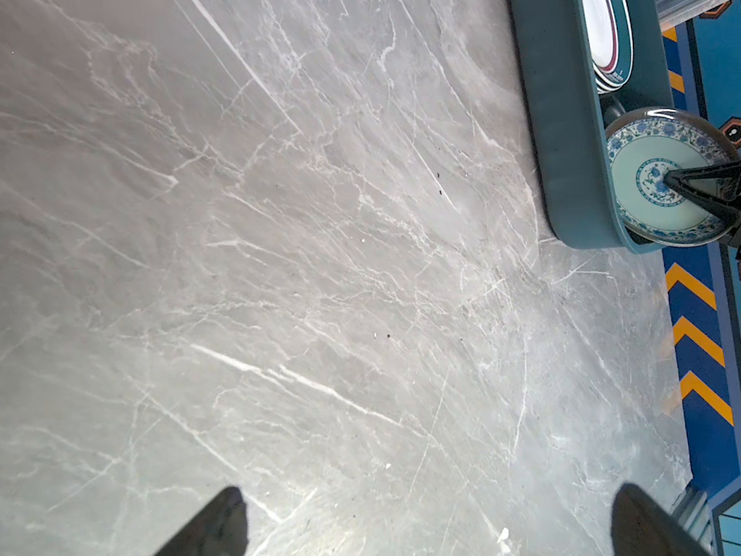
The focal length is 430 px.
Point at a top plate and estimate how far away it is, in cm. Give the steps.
Position in the image: (659, 139)
Endpoints: (659, 242), (677, 110)
Size in the image = sqrt((677 - 659)^2 + (242 - 110)^2) = 133 px
Real size ≈ 13.0 cm
Distance = focal length * real size / size in the image = 430 * 13.0 / 133 = 42.0 cm
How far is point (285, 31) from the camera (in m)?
0.230
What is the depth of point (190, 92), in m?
0.190
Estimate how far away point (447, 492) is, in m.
0.275
